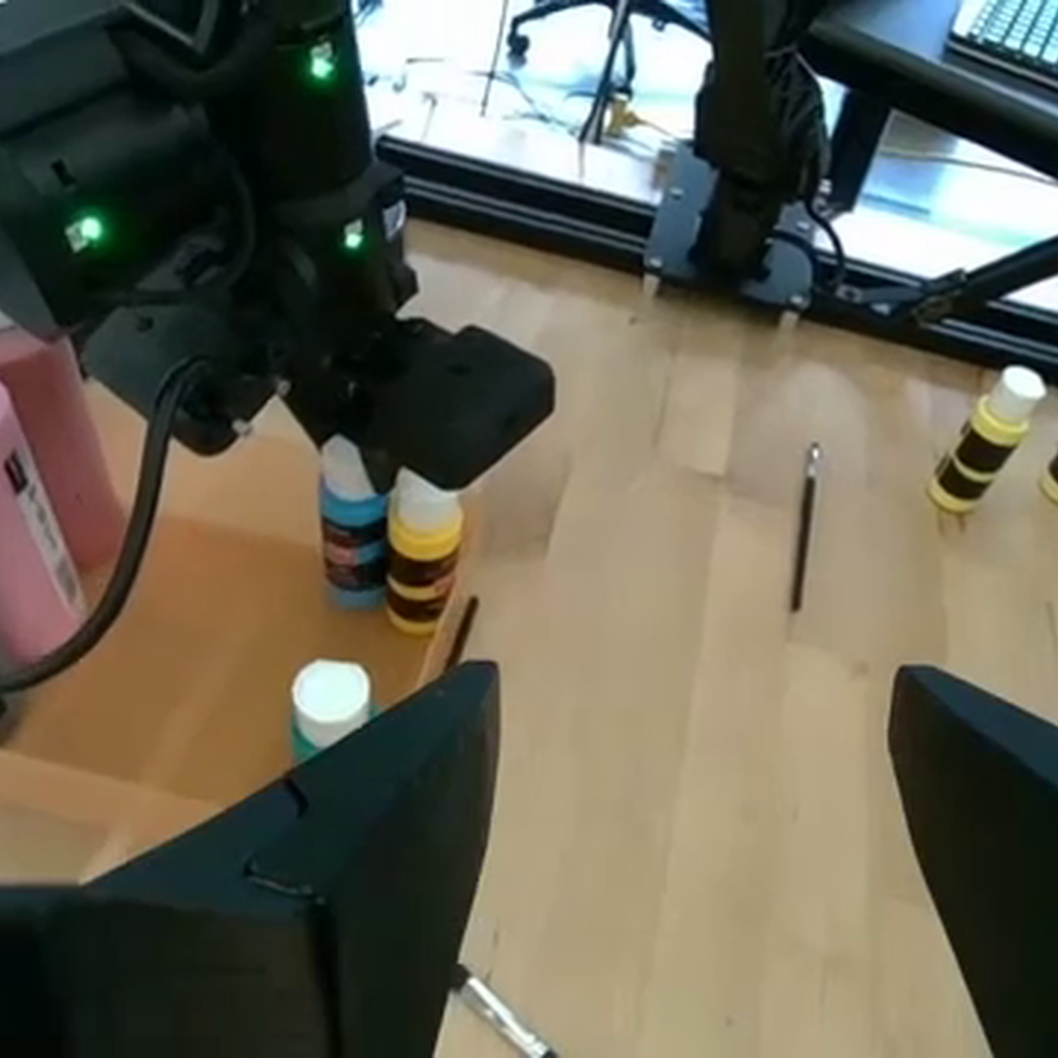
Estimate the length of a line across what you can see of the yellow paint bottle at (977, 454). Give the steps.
Physical span ≈ 9.9 cm
Edges: (943, 506), (1033, 372)
Span in the image = √((1033 - 943)² + (506 - 372)²) = 161 px
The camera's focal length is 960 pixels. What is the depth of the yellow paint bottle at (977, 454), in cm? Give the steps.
Distance = focal length × physical span / span in the image = 960 × 9.9 / 161 = 59.0 cm
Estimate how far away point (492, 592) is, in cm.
51.0
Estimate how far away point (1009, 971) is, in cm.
8.1
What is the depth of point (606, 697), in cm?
48.0
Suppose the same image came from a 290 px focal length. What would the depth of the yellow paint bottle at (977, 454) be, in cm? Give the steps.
Distance = focal length × physical span / span in the image = 290 × 9.9 / 161 = 17.8 cm
